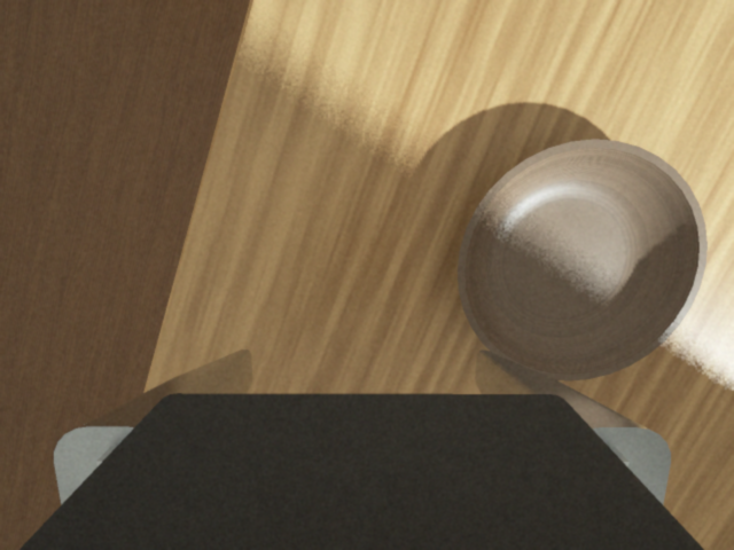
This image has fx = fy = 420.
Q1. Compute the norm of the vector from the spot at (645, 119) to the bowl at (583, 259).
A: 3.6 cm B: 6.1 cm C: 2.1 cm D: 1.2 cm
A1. B

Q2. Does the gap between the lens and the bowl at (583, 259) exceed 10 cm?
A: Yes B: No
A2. A

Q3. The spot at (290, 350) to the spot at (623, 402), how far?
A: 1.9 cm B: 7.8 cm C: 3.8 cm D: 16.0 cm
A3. D

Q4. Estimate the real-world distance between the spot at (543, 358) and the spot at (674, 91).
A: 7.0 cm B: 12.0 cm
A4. B

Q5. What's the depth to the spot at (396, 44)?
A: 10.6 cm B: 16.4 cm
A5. B

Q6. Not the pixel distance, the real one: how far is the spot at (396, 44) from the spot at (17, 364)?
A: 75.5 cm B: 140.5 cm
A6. B

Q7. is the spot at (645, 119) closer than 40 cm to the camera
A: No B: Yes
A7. B

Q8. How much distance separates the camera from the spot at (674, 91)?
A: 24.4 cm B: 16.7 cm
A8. B

